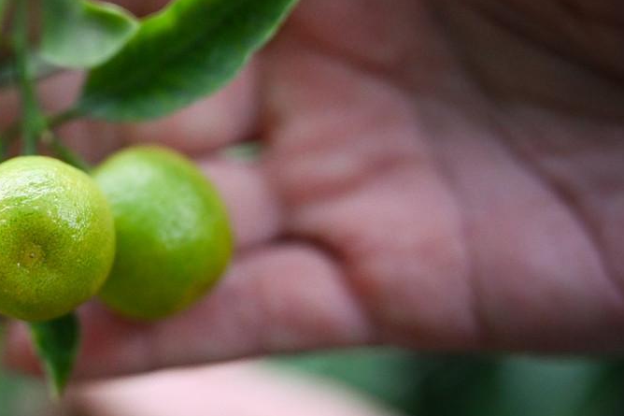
What length does the green citrus fruit at pixel <163, 231> have?
Answer: I'd say 2.9 centimeters.
